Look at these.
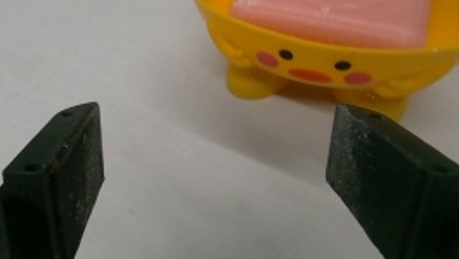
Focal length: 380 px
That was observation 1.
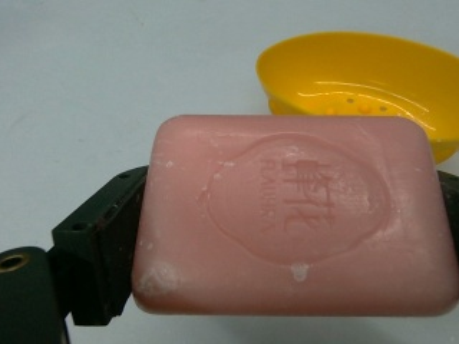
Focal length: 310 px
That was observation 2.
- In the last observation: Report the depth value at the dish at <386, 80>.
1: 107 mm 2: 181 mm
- 2
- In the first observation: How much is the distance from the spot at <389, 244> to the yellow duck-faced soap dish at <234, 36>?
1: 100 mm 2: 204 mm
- 1
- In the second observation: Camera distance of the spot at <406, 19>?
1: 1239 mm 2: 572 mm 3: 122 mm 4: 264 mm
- 4
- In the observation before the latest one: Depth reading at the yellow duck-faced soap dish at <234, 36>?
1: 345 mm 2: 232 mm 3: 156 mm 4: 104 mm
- 3
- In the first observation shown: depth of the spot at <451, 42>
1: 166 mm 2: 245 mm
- 1
